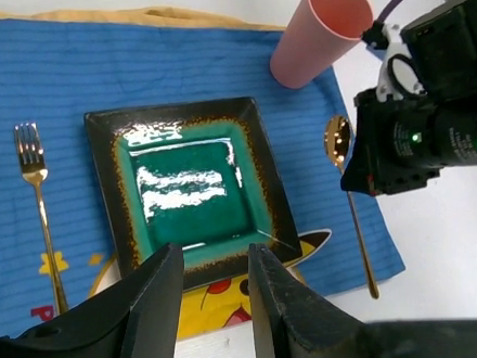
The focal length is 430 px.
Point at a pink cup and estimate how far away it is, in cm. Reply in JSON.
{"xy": [340, 3], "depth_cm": 50.0}
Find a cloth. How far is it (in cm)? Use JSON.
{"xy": [11, 73], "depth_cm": 43.1}
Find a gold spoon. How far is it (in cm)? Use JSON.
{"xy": [338, 130], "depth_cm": 46.4}
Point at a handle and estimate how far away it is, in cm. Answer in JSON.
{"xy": [61, 302], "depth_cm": 40.7}
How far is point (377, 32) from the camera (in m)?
0.373
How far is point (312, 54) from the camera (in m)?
0.498
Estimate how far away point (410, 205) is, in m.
0.597
